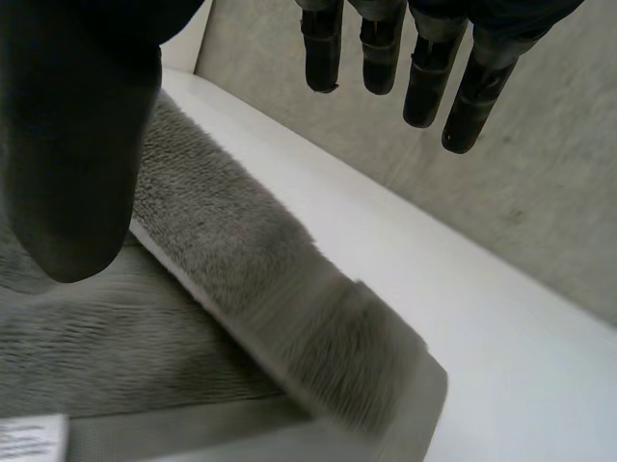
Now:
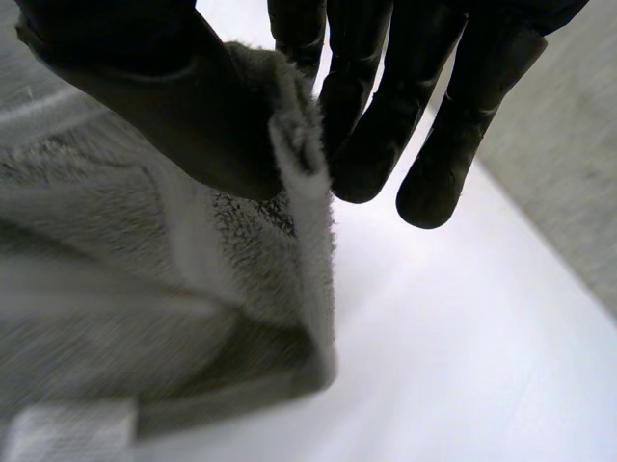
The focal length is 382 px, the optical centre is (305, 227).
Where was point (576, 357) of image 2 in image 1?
out of view
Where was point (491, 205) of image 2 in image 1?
[585, 327]
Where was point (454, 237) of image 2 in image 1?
[592, 376]
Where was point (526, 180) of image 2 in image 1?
[603, 292]
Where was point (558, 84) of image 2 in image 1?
[599, 198]
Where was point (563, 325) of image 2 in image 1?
out of view
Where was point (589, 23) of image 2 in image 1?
[607, 145]
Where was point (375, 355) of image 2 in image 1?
out of view
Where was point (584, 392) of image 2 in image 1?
out of view
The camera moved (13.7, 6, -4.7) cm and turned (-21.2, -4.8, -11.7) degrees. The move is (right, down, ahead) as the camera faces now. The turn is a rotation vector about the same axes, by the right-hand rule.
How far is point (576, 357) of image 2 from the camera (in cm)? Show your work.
Same point in image 1: out of view, so can't triangulate
Depth by eye ≈ 46.0 cm
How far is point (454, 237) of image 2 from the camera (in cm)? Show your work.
Same point in image 1: (592, 376)
Lens distortion: small
Without the rotation = (592, 376) rotated by (21.2, 4.8, 11.7) degrees = (592, 288)
Shift in x = 592 - 454 = 138 px
Pixels from centre = 592 - 305 = 287 px
Depth = (focal length · move right - pixels from centre · move ahead) / shift = (382 · 13.7 - 287 · (-4.7)) / 138 = (5233.4 - (-1348.9)) / 138 = 6582.3 / 138 = 47.7 cm
